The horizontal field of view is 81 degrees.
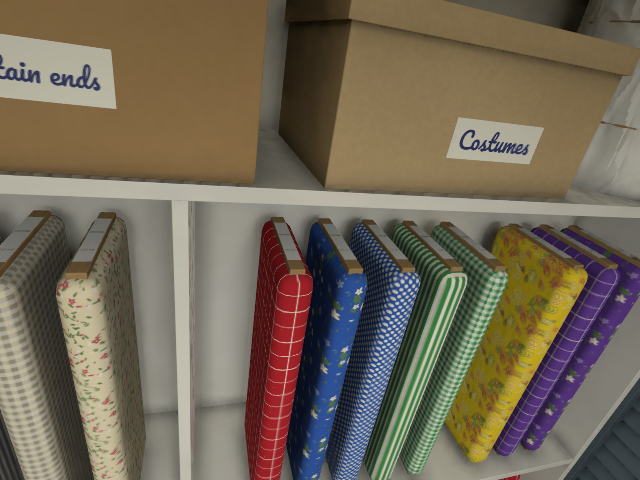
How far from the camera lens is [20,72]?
0.974 ft

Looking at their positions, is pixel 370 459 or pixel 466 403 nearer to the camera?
pixel 370 459

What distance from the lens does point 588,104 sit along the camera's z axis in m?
0.467

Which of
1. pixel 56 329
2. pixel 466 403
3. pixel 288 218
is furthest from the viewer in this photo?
pixel 466 403

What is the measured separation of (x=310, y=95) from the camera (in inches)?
18.05

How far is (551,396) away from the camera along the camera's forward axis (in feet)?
2.855

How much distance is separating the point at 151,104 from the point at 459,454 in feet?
3.289

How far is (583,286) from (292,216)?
0.545 metres

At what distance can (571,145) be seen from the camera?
0.491 m

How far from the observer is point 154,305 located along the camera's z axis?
75.2cm

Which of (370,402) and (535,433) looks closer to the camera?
(370,402)

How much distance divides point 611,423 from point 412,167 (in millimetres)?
1036

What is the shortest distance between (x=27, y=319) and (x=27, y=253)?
8.1 centimetres

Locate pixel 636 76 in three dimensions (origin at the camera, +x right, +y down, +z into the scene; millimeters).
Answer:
(458, -236, 539)

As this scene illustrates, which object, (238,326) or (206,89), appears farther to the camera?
(238,326)

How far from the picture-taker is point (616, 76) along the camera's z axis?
45.9 cm

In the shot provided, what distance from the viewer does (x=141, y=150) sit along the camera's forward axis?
348mm

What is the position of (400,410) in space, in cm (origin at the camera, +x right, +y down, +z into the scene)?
(15.2, 32.2, 70.3)

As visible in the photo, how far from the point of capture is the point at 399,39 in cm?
36.1

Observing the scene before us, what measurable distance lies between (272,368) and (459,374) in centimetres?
35.9

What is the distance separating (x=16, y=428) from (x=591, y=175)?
0.914 meters

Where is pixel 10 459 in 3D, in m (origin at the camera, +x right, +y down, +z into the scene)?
(-0.479, 0.340, 0.576)

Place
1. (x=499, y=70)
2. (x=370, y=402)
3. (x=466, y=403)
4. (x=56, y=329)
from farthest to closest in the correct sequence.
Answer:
1. (x=466, y=403)
2. (x=370, y=402)
3. (x=56, y=329)
4. (x=499, y=70)
